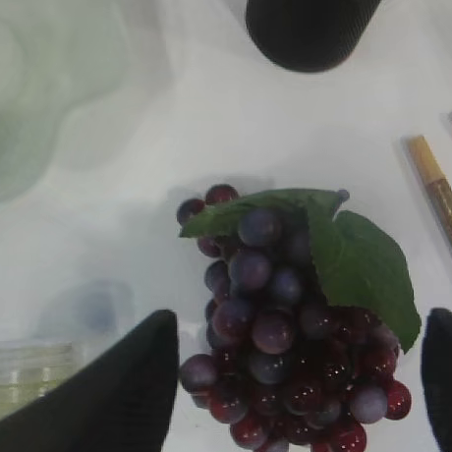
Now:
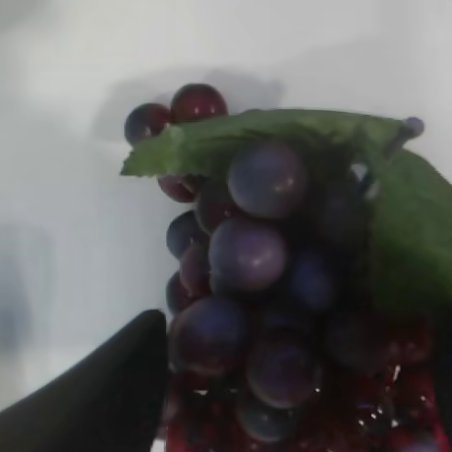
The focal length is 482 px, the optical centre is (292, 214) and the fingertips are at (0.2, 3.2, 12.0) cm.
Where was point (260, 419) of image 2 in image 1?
[263, 368]
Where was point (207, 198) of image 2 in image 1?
[229, 241]
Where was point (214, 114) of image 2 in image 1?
[231, 200]
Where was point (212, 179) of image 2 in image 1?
[231, 235]
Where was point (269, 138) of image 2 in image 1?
[260, 207]
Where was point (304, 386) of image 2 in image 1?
[286, 339]
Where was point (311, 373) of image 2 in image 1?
[289, 333]
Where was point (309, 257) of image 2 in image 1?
[285, 270]
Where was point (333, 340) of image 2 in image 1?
[303, 320]
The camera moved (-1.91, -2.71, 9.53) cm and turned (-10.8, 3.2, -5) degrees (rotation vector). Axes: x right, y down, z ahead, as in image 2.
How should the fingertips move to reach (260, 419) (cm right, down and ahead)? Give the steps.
In image 1: (263, 368)
Lens distortion: small
Corrected for the turn = (263, 368) rotated by (10.8, -3.2, 5) degrees = (229, 269)
Parallax in y = 269 - 419 = -150 px
Pixels from centre = 269 - 214 = 55 px
Depth = (focal length · move down - pixels from centre · move ahead) / parallax = (482 · (-2.71) - 55 · 9.53) / (-150) = (-1306.22 - 524.15) / (-150) = -1830.37 / (-150) = 12.2 cm
Right of the camera = (x - centre x) · depth / focal length = (260 - 292) · 12.2 / 482 = -0.8 cm
Down from the camera = (y - centre y) · depth / focal length = (419 - 214) · 12.2 / 482 = 5.2 cm
From the fingertips = (right, down, depth) - fingertips = (-0.8, 5.2, 12.2) - (0.2, 3.2, 12.0) = (-1.0, 2.0, 0.2) cm
Would closing now pinch that exact spot? no
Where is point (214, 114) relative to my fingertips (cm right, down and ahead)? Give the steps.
In image 1: (231, 200)
Lens distortion: small
Corrected for the turn = (231, 200) rotated by (10.8, -3.2, 5) degrees = (207, 100)
Parallax in y = 100 - 114 = -14 px
Pixels from centre = 100 - 214 = -114 px
Depth = (focal length · move down - pixels from centre · move ahead) / parallax = (482 · (-2.71) - (-114) · 9.53) / (-14) = (-1306.22 - (-1086.42)) / (-14) = -219.8 / (-14) = 15.7 cm
Right of the camera = (x - centre x) · depth / focal length = (214 - 292) · 15.7 / 482 = -2.5 cm
Down from the camera = (y - centre y) · depth / focal length = (114 - 214) · 15.7 / 482 = -3.3 cm
From the fingertips = (right, down, depth) - fingertips = (-2.5, -3.3, 15.7) - (0.2, 3.2, 12.0) = (-2.7, -6.5, 3.7) cm
Would closing now pinch that exact spot? no
